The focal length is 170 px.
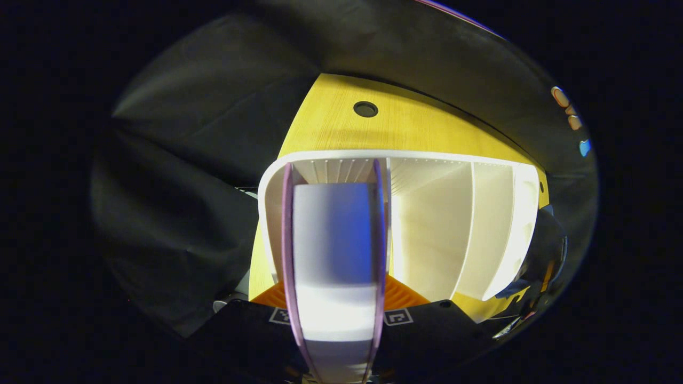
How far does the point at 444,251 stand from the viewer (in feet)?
0.54

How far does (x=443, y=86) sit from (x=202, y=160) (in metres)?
0.62

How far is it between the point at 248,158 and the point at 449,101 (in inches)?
24.80

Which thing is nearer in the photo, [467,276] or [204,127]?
[467,276]

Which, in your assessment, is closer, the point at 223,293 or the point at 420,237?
the point at 420,237

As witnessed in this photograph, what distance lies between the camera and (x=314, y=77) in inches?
14.41

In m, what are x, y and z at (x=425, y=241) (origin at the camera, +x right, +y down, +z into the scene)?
(0.118, 0.076, 0.214)

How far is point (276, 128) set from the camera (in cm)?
49.8

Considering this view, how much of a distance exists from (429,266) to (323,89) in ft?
1.55

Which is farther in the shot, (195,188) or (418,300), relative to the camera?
(195,188)

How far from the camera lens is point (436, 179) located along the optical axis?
0.18m

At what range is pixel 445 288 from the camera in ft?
0.48

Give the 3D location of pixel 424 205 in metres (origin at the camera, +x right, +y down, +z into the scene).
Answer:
(0.115, 0.017, 0.218)

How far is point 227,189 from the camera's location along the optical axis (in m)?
0.45

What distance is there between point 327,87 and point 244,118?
0.24 meters

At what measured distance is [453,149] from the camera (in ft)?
1.15

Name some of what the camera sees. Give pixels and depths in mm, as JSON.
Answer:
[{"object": "bookshelf", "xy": [483, 224], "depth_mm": 180}, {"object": "book", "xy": [333, 250], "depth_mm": 84}, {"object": "yellow wood-grain bench", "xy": [405, 130], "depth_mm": 345}]

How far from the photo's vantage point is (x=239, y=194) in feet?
1.72
